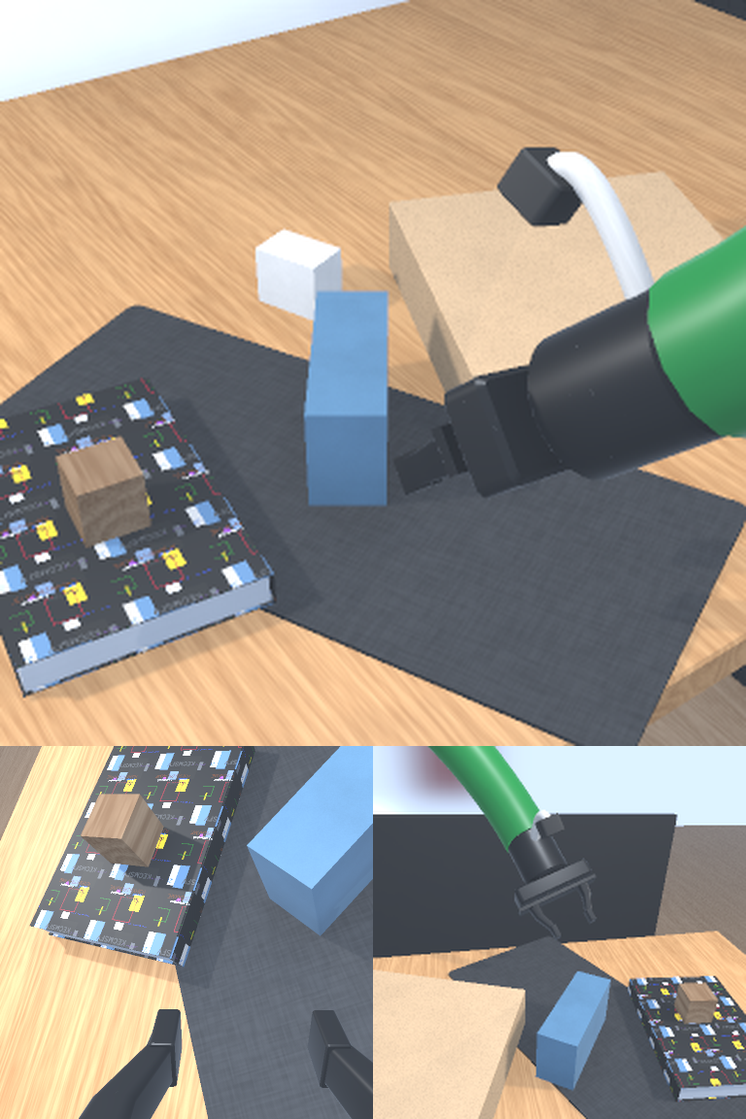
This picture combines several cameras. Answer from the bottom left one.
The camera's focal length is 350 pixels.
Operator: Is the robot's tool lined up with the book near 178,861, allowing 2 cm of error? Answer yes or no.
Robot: no
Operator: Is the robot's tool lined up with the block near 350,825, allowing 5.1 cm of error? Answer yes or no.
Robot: no
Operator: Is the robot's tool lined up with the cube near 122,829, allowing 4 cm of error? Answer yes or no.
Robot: no
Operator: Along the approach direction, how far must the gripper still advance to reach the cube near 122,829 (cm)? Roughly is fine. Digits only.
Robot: 14
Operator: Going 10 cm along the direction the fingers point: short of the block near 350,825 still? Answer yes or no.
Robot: no
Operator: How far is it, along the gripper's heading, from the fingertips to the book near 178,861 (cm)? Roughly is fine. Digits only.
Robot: 15
